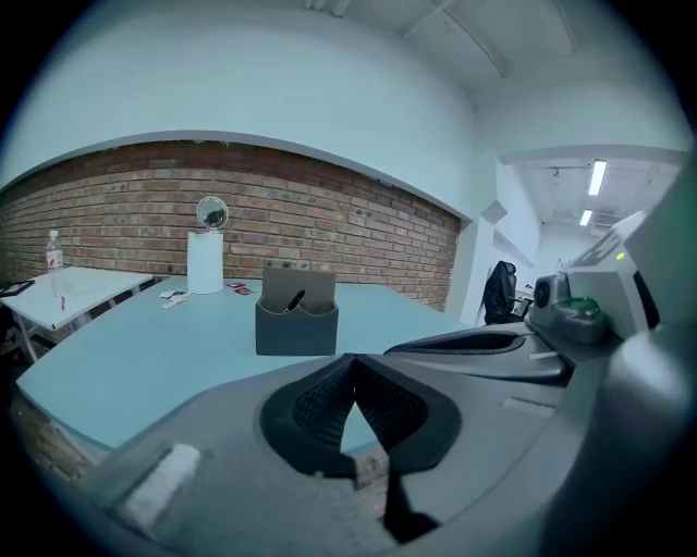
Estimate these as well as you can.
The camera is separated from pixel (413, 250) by 1.135 metres.
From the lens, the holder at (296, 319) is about 0.285 metres away.
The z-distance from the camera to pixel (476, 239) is 1.201 metres.
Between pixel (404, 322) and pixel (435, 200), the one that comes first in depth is pixel (404, 322).
